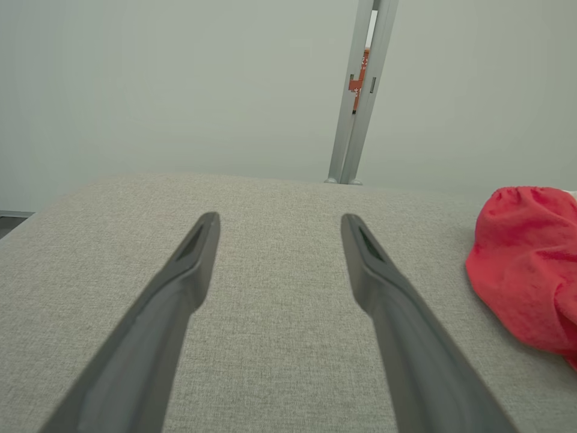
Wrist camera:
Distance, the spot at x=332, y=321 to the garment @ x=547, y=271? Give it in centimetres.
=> Straight line: 16.9 centimetres.
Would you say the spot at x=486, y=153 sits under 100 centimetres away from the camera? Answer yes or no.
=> Yes.
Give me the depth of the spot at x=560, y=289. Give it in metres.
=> Around 0.222 metres.
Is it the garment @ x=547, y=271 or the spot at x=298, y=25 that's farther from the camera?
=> My answer is the spot at x=298, y=25.
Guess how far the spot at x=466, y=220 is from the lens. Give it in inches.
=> The spot at x=466, y=220 sits about 15.7 inches away.
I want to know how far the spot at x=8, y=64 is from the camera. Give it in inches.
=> The spot at x=8, y=64 sits about 23.6 inches away.
